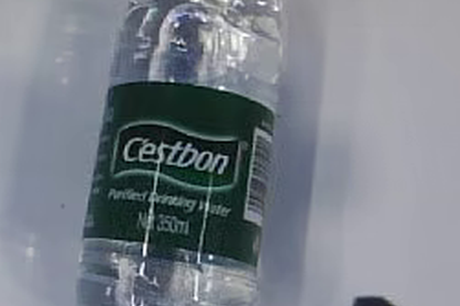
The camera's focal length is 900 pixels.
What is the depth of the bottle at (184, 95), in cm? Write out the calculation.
Physical span ≈ 5.5 cm
Edges: (111, 87), (275, 106)
Span in pixels = √((275 − 111)² + (106 − 87)²) = 165 px
Distance = focal length × physical span / span in pixels = 900 × 5.5 / 165 = 30.0 cm
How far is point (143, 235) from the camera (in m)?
0.282
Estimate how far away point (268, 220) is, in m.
0.334
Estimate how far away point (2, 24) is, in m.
0.368
